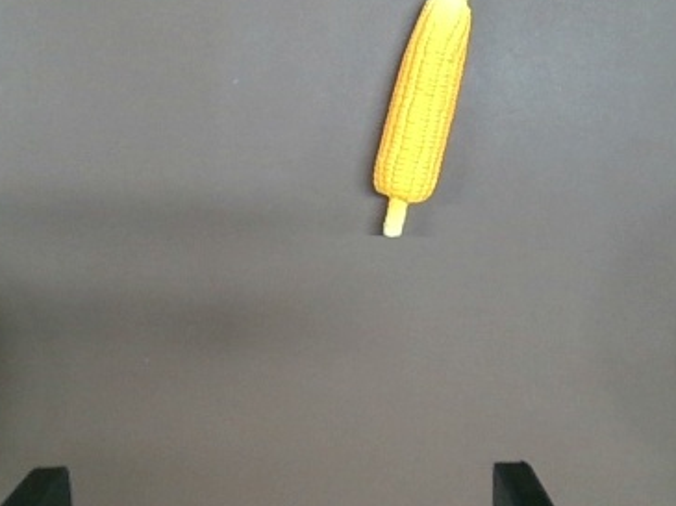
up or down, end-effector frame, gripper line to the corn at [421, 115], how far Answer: Up by 3.5 in
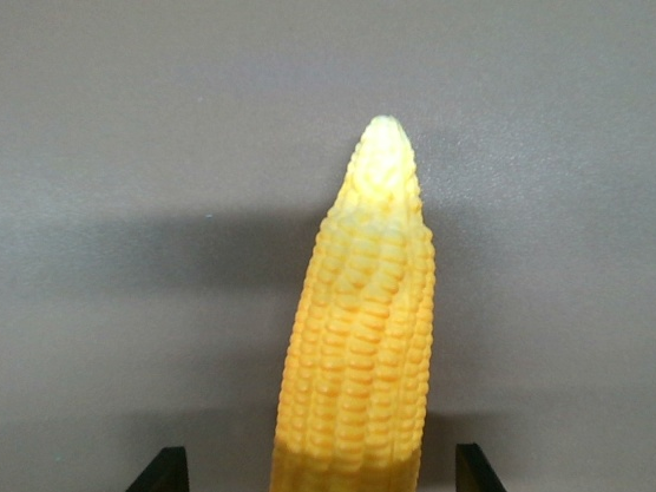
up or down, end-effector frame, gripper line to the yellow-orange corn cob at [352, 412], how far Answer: Up by 1.1 in
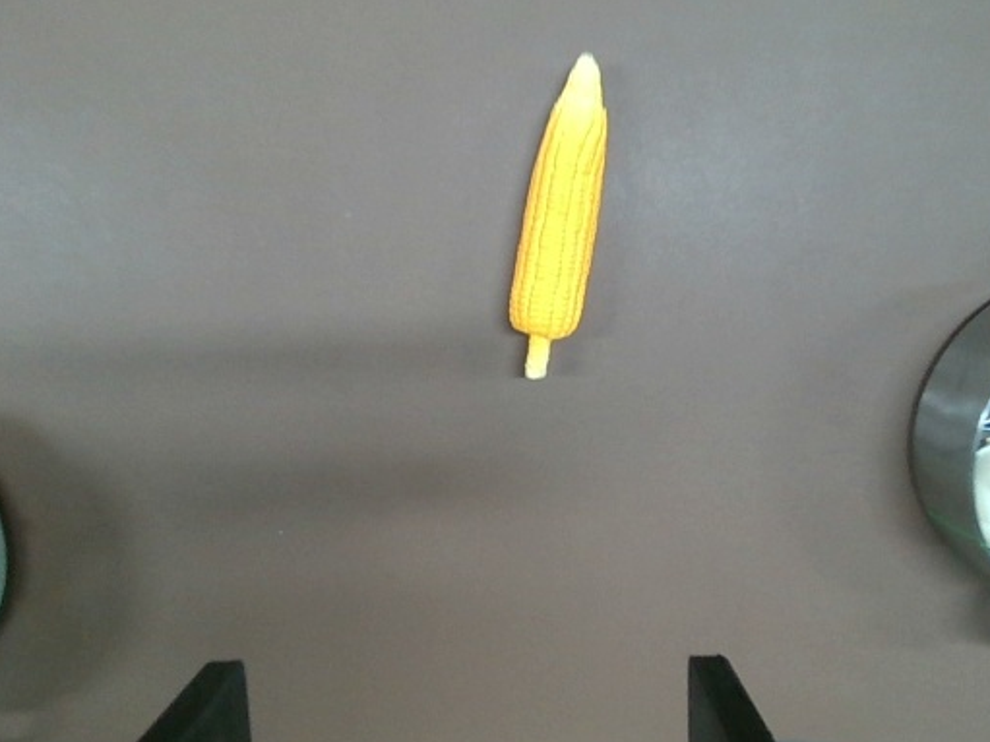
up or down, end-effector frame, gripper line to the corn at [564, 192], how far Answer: Up by 5.9 in
